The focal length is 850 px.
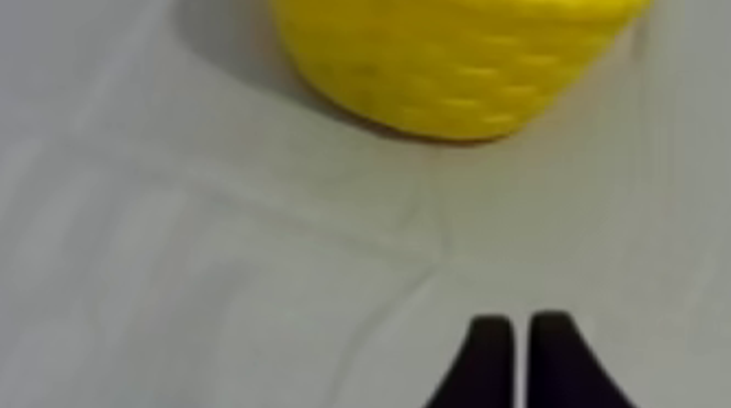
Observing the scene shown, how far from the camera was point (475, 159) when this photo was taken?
44.7 cm

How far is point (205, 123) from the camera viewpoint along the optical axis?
43.5cm

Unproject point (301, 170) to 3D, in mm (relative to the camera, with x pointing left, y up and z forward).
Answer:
(32, 17, 426)

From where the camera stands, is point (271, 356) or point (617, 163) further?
point (617, 163)

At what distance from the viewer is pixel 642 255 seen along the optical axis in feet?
1.393

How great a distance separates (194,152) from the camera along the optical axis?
16.67 inches

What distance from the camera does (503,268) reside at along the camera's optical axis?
0.409 meters

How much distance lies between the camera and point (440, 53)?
38.0 centimetres

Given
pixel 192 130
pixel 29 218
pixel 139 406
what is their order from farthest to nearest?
pixel 192 130 > pixel 29 218 > pixel 139 406

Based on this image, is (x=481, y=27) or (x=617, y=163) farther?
(x=617, y=163)

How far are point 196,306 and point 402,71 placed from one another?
144mm

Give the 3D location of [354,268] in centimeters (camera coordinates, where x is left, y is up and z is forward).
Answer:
(0.5, -3.0, 39.8)

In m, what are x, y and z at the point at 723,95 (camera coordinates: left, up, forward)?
(-0.227, 0.070, 0.506)

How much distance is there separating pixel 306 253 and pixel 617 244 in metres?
0.160

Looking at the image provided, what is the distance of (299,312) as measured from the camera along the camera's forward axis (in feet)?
1.245

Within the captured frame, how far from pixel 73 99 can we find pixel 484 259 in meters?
0.229

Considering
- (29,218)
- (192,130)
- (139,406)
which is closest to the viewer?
(139,406)

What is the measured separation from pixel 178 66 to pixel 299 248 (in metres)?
0.131

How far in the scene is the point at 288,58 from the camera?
468mm

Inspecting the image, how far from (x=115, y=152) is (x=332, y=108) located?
0.385ft

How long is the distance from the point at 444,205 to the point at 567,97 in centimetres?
11.7

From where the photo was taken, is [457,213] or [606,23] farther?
[457,213]

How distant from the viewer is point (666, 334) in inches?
15.64
